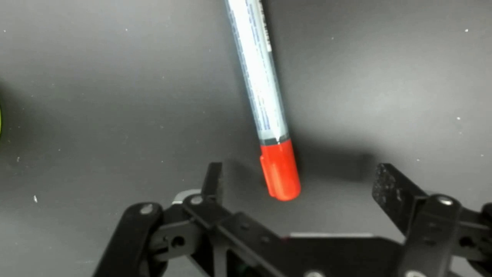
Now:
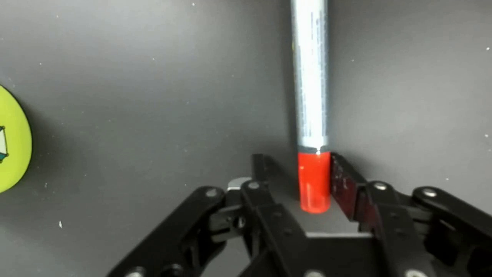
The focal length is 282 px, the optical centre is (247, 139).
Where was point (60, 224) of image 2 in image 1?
[35, 199]
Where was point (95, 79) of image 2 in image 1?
[65, 50]
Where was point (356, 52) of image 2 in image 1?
[337, 29]
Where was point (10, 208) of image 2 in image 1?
out of view
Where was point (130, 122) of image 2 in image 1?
[105, 96]
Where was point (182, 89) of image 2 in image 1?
[158, 63]
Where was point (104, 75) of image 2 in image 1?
[74, 45]
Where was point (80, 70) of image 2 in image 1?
[48, 39]
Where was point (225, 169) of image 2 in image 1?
[203, 146]
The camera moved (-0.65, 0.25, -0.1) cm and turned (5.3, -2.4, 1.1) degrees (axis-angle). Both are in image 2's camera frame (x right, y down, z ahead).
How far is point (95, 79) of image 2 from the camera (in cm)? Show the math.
In image 1: (65, 50)
Lens distortion: small
With the camera's turn undone = (65, 50) rotated by (-5.3, 2.4, -1.1) degrees = (84, 83)
Parallax in x = 84 - 95 = -11 px
Pixels from centre = 84 - 247 = -163 px
Depth = (focal length · move right - pixels from centre · move ahead) / parallax = (282 · (-0.65) - (-163) · (-0.1)) / (-11) = (-183.3 - 16.3) / (-11) = -199.6 / (-11) = 18.1 cm
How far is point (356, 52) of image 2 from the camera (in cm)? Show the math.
In image 1: (337, 29)
Lens distortion: small
With the camera's turn undone = (337, 29) rotated by (-5.3, 2.4, -1.1) degrees = (345, 55)
Parallax in x = 345 - 356 = -11 px
Pixels from centre = 345 - 247 = 98 px
Depth = (focal length · move right - pixels from centre · move ahead) / parallax = (282 · (-0.65) - 98 · (-0.1)) / (-11) = (-183.3 - (-9.8)) / (-11) = -173.5 / (-11) = 15.8 cm
